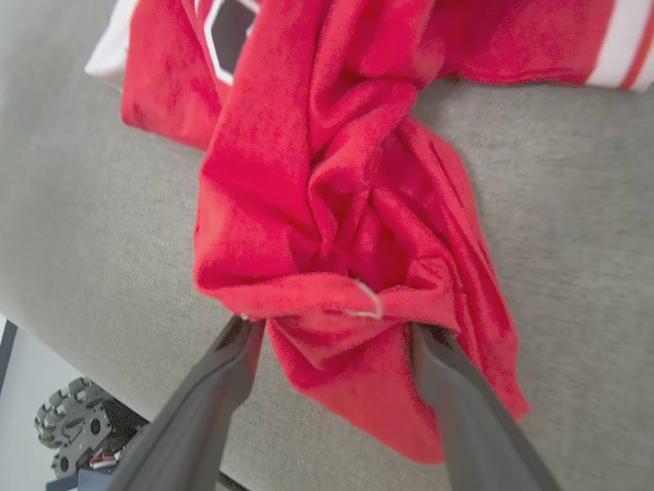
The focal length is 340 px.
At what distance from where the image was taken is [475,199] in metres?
0.123

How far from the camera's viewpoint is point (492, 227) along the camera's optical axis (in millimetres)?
120

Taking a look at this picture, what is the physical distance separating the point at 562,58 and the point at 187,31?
0.457 feet

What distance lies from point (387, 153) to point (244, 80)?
0.050 metres

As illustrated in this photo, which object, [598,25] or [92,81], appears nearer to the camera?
[598,25]

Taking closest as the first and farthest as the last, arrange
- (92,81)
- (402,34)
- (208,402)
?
(208,402) → (402,34) → (92,81)

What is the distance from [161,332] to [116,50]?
148 mm

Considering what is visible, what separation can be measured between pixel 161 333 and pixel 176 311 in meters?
0.018

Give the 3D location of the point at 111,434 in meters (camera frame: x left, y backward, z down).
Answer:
(0.305, -0.465, 0.266)

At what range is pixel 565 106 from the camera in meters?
0.114

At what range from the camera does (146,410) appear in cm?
19.6

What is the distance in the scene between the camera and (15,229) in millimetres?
272

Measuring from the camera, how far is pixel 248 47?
0.303 feet

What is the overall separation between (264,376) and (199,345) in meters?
0.041

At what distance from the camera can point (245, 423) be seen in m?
0.162

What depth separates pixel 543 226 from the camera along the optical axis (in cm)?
11.4

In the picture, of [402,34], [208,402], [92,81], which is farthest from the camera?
[92,81]

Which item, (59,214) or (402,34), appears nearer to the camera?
(402,34)

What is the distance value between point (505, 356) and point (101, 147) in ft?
0.810

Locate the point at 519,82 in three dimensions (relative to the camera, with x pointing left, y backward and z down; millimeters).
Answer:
(-66, -114, -56)

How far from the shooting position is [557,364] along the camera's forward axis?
4.33 inches

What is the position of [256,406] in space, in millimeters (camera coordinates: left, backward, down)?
(34, -159, 76)

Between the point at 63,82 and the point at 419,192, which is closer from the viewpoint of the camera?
the point at 419,192
